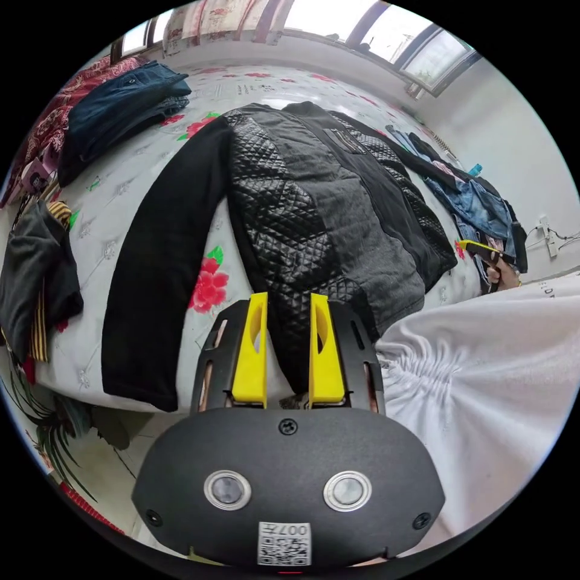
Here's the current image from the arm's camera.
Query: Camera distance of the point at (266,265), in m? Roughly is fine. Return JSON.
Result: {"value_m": 0.18}
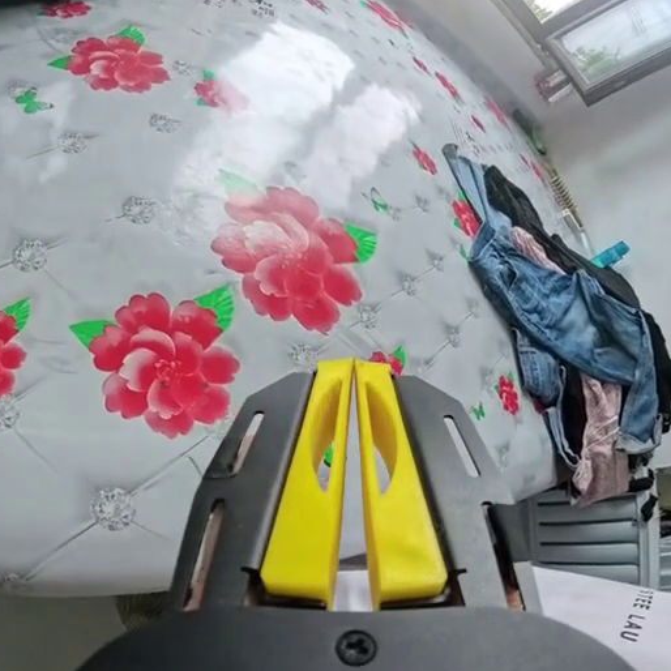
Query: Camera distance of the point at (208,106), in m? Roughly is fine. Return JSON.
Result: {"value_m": 0.40}
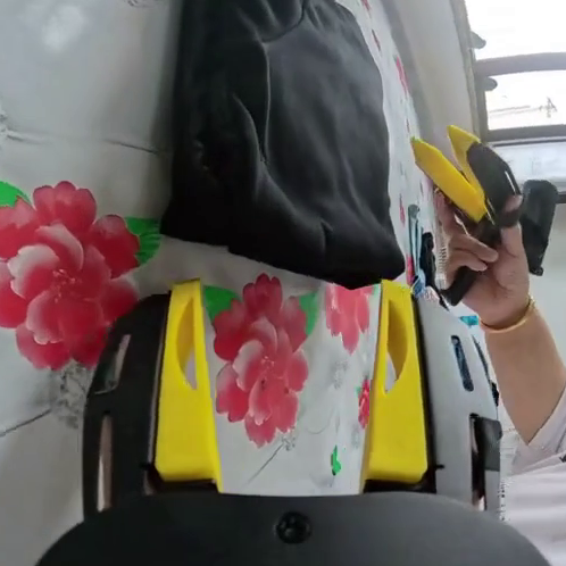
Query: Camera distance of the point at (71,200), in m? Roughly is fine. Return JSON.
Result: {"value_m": 0.11}
